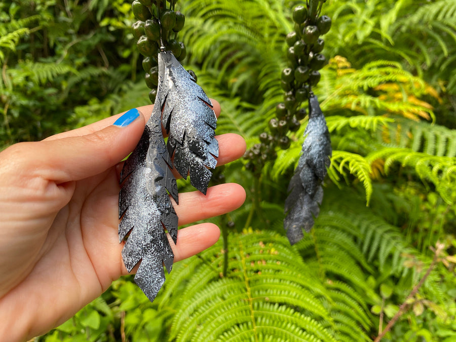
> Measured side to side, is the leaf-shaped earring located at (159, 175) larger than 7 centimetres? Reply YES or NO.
NO
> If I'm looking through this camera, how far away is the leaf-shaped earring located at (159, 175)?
17.2 centimetres
